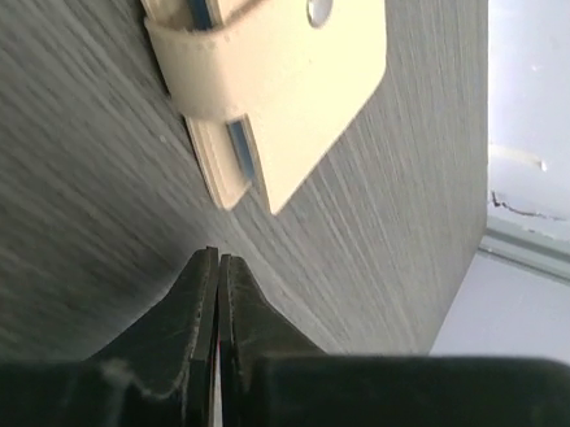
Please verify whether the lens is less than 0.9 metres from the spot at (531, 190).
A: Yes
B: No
A
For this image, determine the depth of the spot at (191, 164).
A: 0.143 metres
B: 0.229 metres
A
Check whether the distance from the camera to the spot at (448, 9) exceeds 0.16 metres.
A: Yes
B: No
A
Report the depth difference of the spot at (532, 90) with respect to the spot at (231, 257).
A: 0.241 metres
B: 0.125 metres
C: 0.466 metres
A
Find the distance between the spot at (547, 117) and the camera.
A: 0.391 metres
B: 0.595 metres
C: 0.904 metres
A
